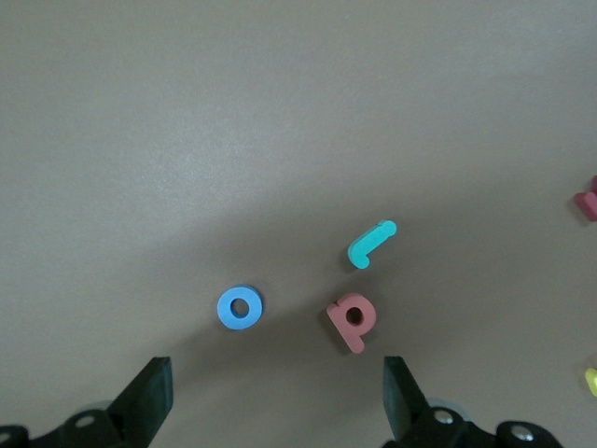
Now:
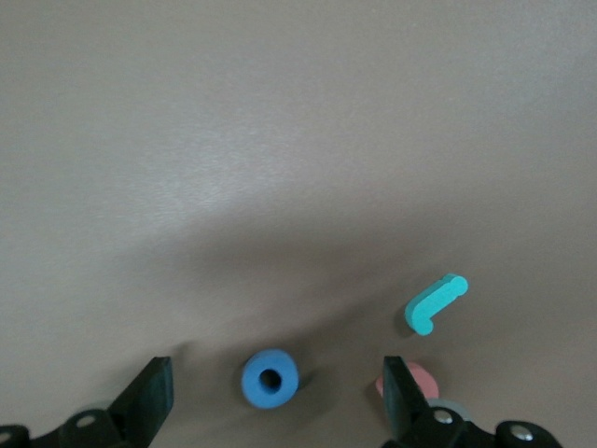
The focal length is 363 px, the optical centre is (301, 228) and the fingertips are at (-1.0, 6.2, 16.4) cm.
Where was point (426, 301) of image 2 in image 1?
[363, 242]
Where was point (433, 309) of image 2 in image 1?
[369, 248]
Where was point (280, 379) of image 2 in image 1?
[248, 306]
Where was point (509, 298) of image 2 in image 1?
[432, 236]
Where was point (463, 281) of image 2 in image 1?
[392, 224]
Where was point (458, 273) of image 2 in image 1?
[389, 218]
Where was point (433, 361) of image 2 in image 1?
[371, 290]
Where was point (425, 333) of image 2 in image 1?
[363, 267]
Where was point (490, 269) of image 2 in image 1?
[415, 213]
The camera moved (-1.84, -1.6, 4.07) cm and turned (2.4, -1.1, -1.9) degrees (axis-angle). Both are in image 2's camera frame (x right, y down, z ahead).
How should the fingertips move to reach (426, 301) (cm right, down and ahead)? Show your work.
Same point in image 1: (363, 242)
Lens distortion: small
With the camera's turn undone = (363, 242) rotated by (-2.4, 1.1, 1.9) degrees = (370, 260)
Shift in x = 370 - 426 = -56 px
Pixels from centre = 370 - 301 = 69 px
Depth = (focal length * move right - pixels from centre * move ahead) / shift = (363 * (-1.84) - 69 * 4.07) / (-56) = (-667.92 - 280.83) / (-56) = -948.75 / (-56) = 16.9 cm
Right of the camera = (x - centre x) * depth / focal length = (426 - 301) * 16.9 / 363 = 5.8 cm
Down from the camera = (y - centre y) * depth / focal length = (301 - 228) * 16.9 / 363 = 3.4 cm
From the fingertips = (right, down, depth) - fingertips = (5.8, 3.4, 16.9) - (-1.0, 6.2, 16.4) = (6.8, -2.8, 0.5) cm
Between the fingers? no
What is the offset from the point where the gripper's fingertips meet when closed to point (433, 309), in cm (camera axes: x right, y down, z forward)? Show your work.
Same point in image 1: (369, 248)
Lens distortion: small
With the camera's turn undone = (369, 248) rotated by (-2.4, 1.1, 1.9) degrees = (376, 266)
Shift in x = 376 - 433 = -57 px
Pixels from centre = 376 - 301 = 75 px
Depth = (focal length * move right - pixels from centre * move ahead) / shift = (363 * (-1.84) - 75 * 4.07) / (-57) = (-667.92 - 305.25) / (-57) = -973.17 / (-57) = 17.1 cm
Right of the camera = (x - centre x) * depth / focal length = (433 - 301) * 17.1 / 363 = 6.2 cm
Down from the camera = (y - centre y) * depth / focal length = (309 - 228) * 17.1 / 363 = 3.8 cm
From the fingertips = (right, down, depth) - fingertips = (6.2, 3.8, 17.1) - (-1.0, 6.2, 16.4) = (7.2, -2.4, 0.7) cm
Between the fingers? no
